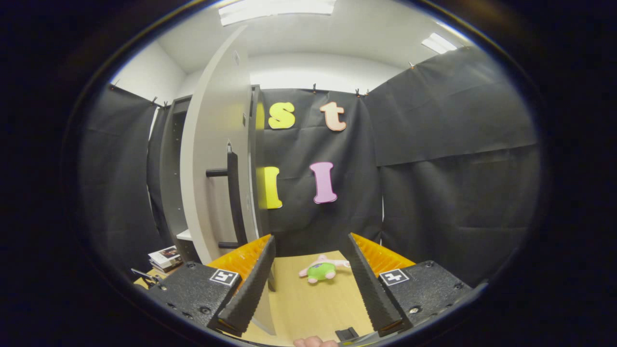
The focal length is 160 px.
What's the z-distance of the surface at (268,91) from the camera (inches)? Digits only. 41.6
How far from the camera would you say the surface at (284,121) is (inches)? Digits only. 41.9
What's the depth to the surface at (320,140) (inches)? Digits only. 43.0
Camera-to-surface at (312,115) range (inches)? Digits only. 43.3
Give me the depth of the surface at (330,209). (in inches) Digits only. 42.5
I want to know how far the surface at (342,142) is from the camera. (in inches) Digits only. 43.0
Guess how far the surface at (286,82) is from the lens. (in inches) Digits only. 44.1
